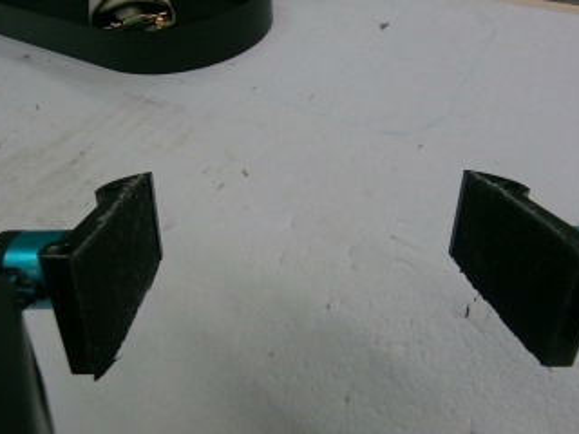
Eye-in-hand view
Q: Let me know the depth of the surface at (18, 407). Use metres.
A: 0.045
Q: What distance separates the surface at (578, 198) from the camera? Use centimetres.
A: 18.1
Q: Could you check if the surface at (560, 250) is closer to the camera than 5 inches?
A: Yes.
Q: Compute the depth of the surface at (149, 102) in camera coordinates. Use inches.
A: 9.5
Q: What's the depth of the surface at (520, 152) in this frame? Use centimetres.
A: 20.2
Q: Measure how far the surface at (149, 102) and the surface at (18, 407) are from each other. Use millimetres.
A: 224
